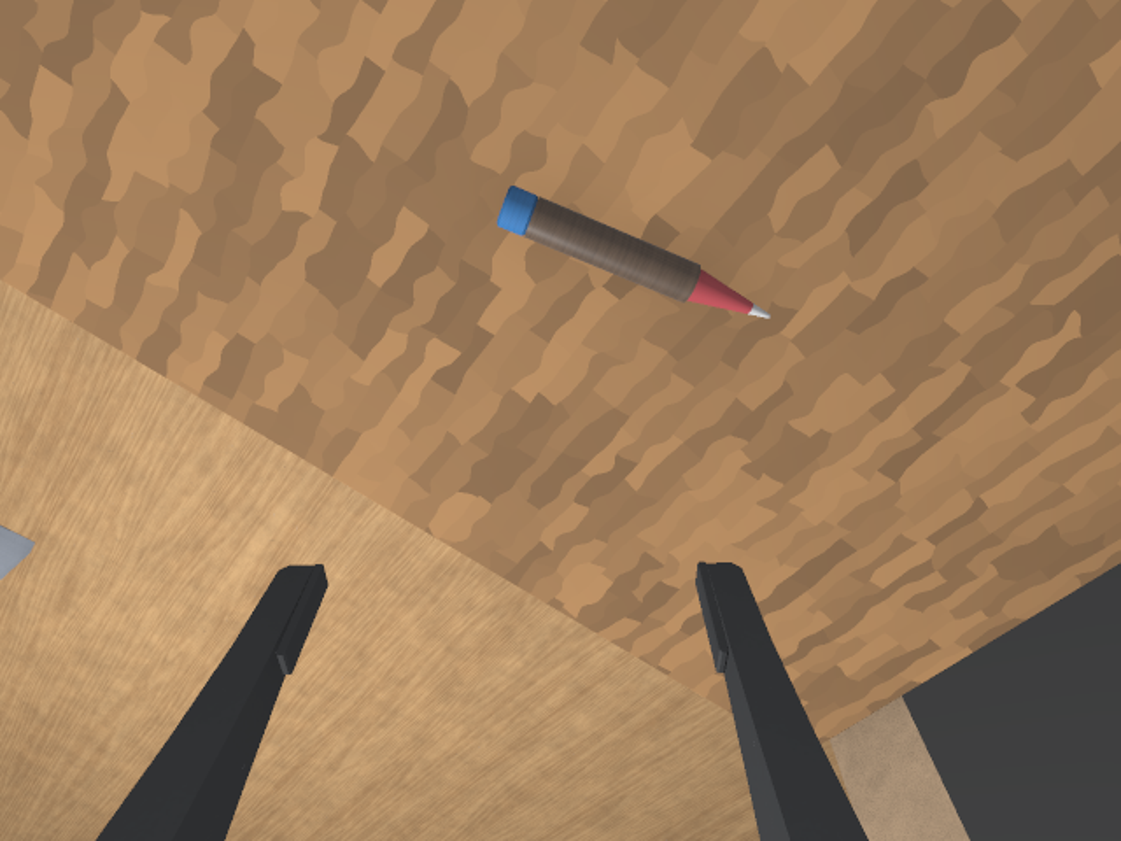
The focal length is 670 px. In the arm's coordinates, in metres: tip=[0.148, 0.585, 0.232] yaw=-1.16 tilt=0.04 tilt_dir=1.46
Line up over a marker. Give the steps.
Marker: at (617, 253)
Spot straight below the gripper: (555, 273)
Error right in the image ≈ 0.024 m
Error up in the image ≈ 0.013 m
Image right, in the arm's axes = (cos(yaw), sin(yaw)) = (cos(-1.16), sin(-1.16)) = (0.399, -0.917)
Image up, in the arm's axes = (-sin(yaw), cos(yaw)) = (0.917, 0.399)
Move = error right × image right + error up × image up = 0.024 × (0.399, -0.917) + 0.013 × (0.917, 0.399) = (0.021, -0.017) m
Target = tip + move = (0.148, 0.585) + (0.021, -0.017) = (0.169, 0.568) m
Distance to move = √(0.021² + (-0.017)²) = 0.027 m
Lined up already (within 0.02 m)? 0.027 ≥ 0.02, so no
